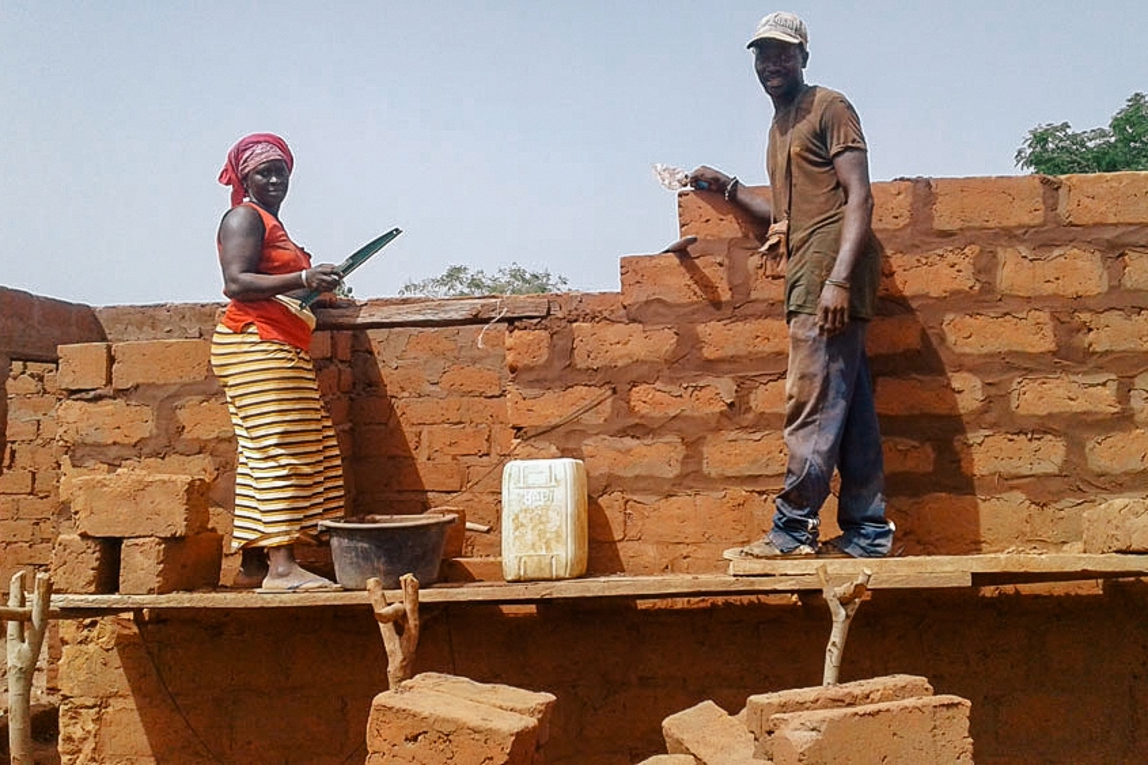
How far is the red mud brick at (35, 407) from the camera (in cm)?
810.9
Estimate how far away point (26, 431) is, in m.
8.148
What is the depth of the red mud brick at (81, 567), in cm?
402.0
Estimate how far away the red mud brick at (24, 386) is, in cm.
808.6
